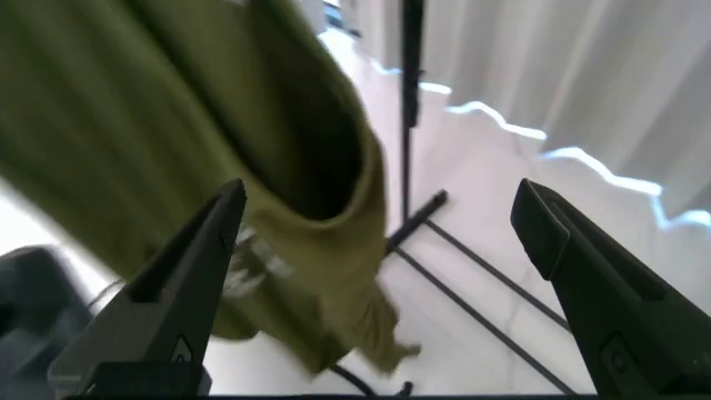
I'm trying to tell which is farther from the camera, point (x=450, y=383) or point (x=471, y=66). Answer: point (x=471, y=66)
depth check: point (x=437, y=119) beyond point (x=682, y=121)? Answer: Yep
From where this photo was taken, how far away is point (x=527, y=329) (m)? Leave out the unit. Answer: 0.96
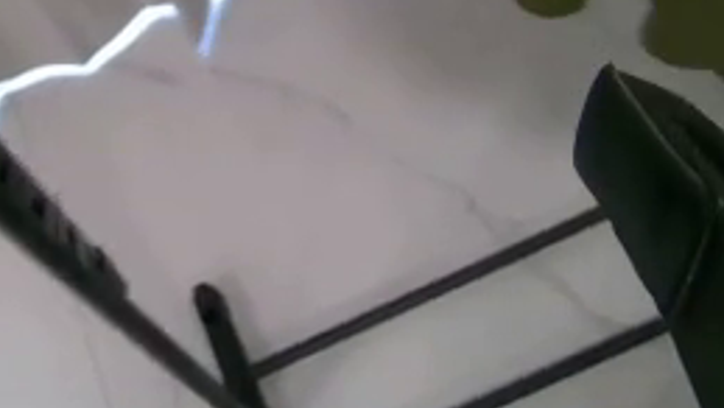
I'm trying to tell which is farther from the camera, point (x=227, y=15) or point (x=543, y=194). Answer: point (x=227, y=15)
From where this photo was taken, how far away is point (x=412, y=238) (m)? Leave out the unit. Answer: 1.18
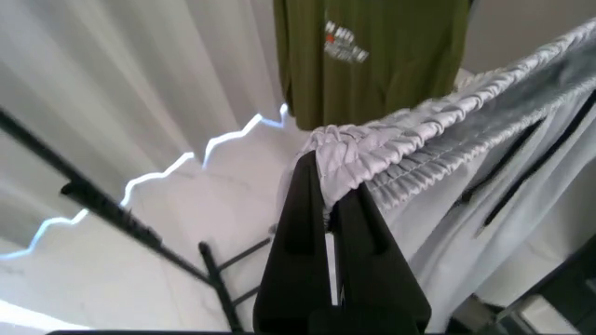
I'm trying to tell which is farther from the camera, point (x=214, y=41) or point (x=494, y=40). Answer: point (x=494, y=40)
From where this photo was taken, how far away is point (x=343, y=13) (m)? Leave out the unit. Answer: 0.52
